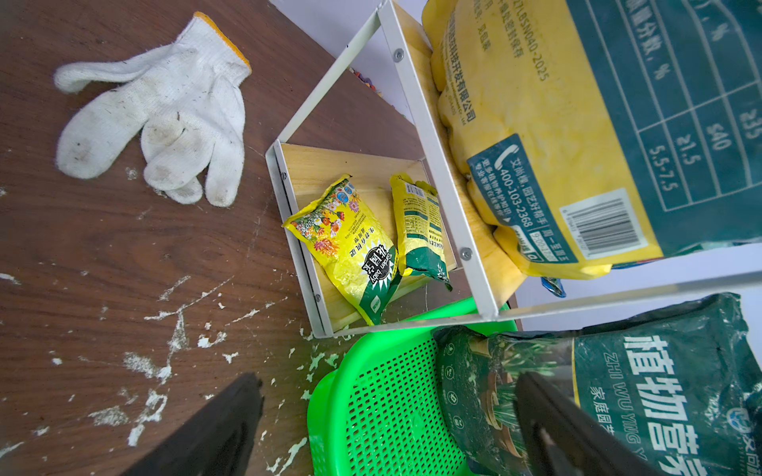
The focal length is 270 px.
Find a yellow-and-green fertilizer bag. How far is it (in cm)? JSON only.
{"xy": [337, 227], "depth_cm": 27.6}
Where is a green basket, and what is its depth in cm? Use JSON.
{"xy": [377, 428], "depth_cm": 30.2}
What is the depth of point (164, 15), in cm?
27.4
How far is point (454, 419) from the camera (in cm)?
35.9
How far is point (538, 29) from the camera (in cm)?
11.9
